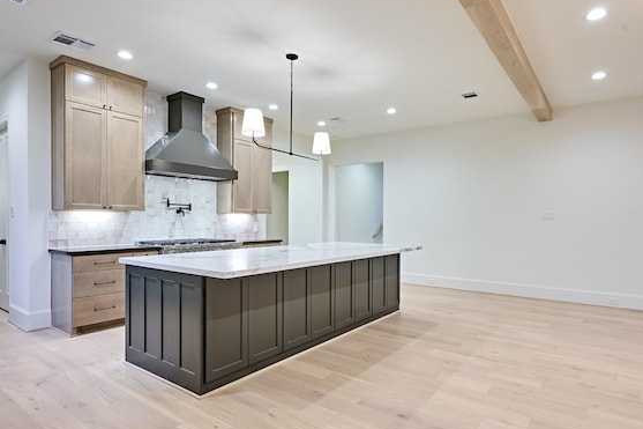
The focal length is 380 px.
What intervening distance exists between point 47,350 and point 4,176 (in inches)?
108

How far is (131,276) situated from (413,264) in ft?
16.1

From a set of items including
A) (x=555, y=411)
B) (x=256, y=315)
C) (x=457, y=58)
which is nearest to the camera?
(x=555, y=411)

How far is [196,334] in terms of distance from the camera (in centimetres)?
252

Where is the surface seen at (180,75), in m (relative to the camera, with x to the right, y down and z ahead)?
(-1.58, -1.55, 4.38)

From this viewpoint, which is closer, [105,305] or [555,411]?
[555,411]

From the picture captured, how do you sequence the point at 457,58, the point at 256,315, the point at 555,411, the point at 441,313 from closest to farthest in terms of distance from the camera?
the point at 555,411 < the point at 256,315 < the point at 457,58 < the point at 441,313

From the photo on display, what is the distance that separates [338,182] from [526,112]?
3.82 meters

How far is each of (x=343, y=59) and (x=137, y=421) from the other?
3419mm

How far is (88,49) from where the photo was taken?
3.72m

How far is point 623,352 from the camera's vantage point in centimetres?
330

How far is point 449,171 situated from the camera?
6.46 m

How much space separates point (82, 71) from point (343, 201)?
5.40 meters

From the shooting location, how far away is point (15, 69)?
426 centimetres

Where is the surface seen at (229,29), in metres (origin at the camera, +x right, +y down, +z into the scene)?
(-0.77, -1.54, 3.25)

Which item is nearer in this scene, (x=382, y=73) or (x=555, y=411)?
(x=555, y=411)

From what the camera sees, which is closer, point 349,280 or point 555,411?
point 555,411

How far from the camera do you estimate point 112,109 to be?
14.1 ft

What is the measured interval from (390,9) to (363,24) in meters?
0.29

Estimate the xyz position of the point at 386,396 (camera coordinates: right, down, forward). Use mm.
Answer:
(425, 1187, 2480)

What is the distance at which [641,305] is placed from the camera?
4.85 m

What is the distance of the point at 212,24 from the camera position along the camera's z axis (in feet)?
10.4

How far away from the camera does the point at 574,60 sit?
3.81 meters
